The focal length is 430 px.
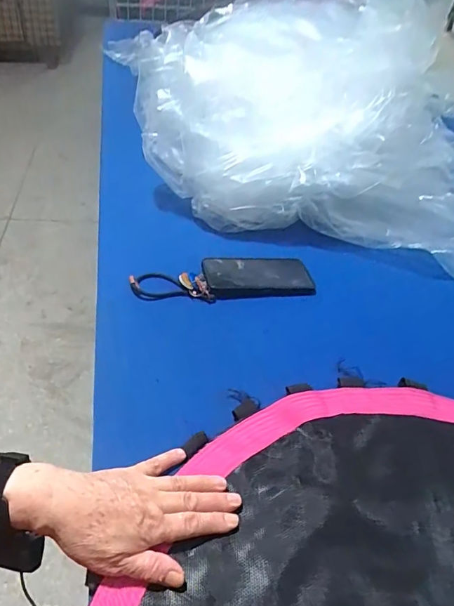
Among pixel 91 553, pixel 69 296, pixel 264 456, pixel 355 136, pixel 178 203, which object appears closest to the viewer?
pixel 91 553

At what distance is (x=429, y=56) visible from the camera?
2.561 feet

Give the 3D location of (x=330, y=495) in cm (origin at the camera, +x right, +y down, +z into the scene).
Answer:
(10.3, 19.9, 43.5)

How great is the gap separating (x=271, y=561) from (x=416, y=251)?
554 mm

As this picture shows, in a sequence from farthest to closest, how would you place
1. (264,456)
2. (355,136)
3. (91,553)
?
1. (355,136)
2. (264,456)
3. (91,553)

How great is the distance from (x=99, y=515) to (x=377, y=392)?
364 mm

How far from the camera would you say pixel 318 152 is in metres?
0.73

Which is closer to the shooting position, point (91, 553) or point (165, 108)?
point (91, 553)

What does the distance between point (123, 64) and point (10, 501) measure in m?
1.34

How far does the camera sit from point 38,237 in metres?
1.90

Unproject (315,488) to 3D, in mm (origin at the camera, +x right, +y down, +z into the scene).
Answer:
(89, 194, 439)

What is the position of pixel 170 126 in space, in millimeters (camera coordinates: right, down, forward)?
(-100, -277, 748)

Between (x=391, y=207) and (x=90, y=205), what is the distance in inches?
67.54

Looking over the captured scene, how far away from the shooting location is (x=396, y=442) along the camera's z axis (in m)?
0.50

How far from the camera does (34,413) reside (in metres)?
1.31

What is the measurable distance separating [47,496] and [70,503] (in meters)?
0.02

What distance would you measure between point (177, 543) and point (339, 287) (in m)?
0.45

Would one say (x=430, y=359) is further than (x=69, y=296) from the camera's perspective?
No

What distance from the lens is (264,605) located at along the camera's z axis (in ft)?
1.14

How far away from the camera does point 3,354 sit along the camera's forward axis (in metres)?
1.41

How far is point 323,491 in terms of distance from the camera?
1.438 feet

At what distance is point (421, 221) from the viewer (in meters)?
0.81

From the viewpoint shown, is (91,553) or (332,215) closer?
(91,553)
